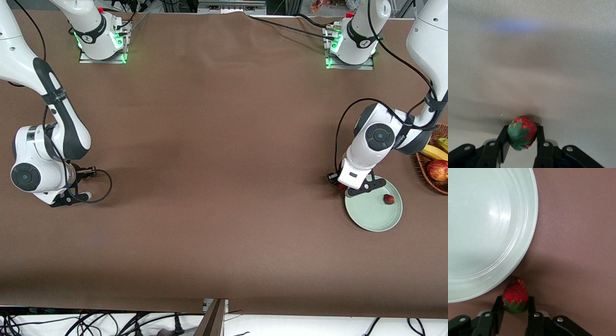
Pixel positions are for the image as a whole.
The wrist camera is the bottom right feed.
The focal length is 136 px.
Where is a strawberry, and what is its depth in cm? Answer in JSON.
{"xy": [514, 295], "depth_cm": 13.6}
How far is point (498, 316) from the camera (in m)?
0.131
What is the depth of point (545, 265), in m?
0.155
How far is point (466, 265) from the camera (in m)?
0.157
